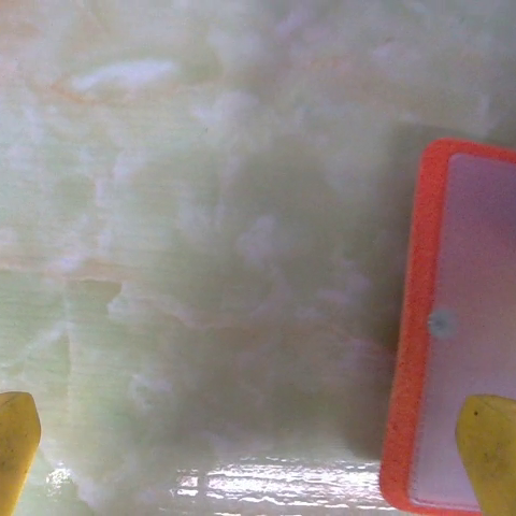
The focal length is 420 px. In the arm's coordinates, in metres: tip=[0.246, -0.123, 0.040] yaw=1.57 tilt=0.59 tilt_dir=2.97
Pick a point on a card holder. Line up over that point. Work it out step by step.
Card holder: at (500, 323)
Where the gripper would land: (235, 366)
Offset right in the picture ≈ 0.079 m
Offset up in the picture ≈ 0.014 m
Picture right, in the arm's axes = (cos(yaw), sin(yaw)) = (cos(1.57), sin(1.57)) = (0.001, 1.000)
Picture up, in the arm's axes = (-sin(yaw), cos(yaw)) = (-1.000, 0.001)
Move = offset right × picture right + offset up × picture up = 0.079 × (0.001, 1.000) + 0.014 × (-1.000, 0.001) = (-0.014, 0.079) m
New position = tip + move = (0.246, -0.123) + (-0.014, 0.079) = (0.232, -0.044) m
Distance to move = √((-0.014)² + 0.079²) = 0.080 m
Already lined up (within 0.02 m)? 0.080 ≥ 0.02, so no
